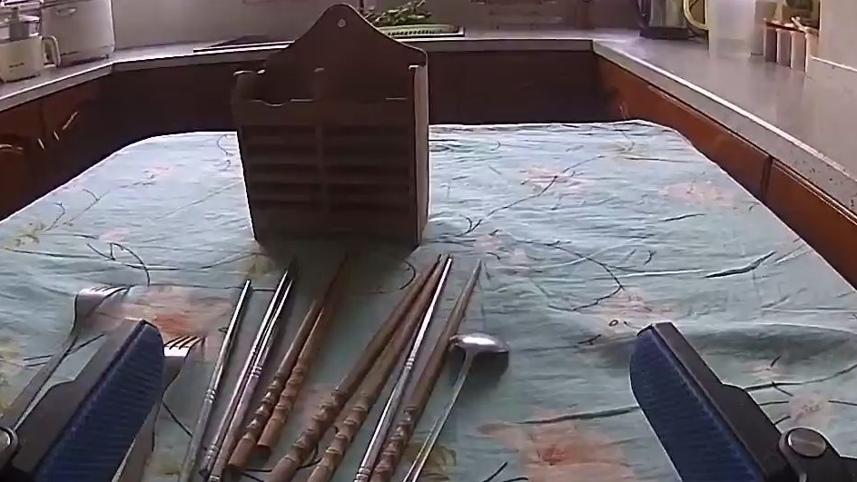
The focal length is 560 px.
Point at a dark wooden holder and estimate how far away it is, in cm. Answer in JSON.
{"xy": [334, 114], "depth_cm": 41.6}
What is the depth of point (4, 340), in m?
0.301
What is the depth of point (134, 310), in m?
0.348
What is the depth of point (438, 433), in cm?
23.8
